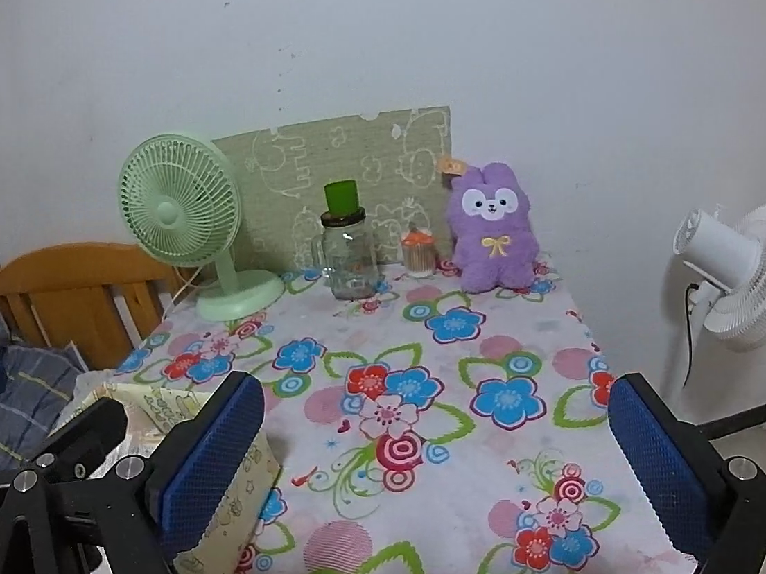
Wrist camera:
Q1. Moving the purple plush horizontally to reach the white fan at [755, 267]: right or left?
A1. Right

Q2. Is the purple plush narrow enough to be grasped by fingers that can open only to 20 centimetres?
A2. Yep

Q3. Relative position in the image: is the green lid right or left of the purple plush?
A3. Left

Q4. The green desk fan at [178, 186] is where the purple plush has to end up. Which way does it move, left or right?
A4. Left

